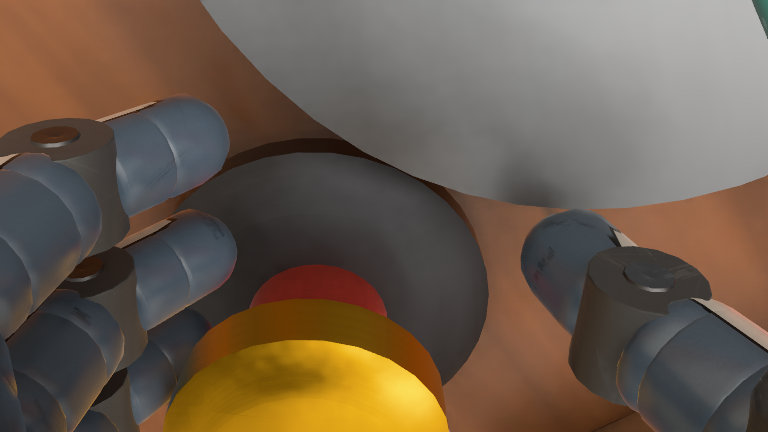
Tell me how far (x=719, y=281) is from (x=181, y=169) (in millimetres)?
145

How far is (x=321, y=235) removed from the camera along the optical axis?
0.517 feet

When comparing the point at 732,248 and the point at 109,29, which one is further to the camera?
the point at 732,248

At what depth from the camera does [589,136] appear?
139mm

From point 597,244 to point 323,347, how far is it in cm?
5.1

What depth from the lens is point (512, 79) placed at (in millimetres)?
132

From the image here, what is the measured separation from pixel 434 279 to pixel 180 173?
0.073 m

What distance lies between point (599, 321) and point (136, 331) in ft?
0.249

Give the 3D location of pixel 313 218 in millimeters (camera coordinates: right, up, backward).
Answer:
(-16, -1, -155)

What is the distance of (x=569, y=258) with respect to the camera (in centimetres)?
12.2

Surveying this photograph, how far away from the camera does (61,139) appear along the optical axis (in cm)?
9.9

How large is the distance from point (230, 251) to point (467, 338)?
0.074 m

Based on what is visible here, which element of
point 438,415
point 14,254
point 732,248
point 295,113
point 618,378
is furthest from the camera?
point 732,248

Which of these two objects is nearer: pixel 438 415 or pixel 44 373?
pixel 44 373

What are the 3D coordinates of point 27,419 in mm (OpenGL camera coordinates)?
(-46, -26, -88)

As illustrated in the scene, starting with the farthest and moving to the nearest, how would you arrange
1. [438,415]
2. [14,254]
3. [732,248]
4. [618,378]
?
[732,248], [438,415], [618,378], [14,254]

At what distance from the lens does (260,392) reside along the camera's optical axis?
122 mm

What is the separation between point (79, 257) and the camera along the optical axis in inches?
3.72

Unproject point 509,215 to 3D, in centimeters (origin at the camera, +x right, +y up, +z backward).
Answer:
(3.1, 0.0, -17.3)

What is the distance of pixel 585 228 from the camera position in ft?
0.412

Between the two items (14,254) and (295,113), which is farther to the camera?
(295,113)

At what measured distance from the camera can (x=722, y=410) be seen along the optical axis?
9.3cm

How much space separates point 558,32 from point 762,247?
0.094 metres
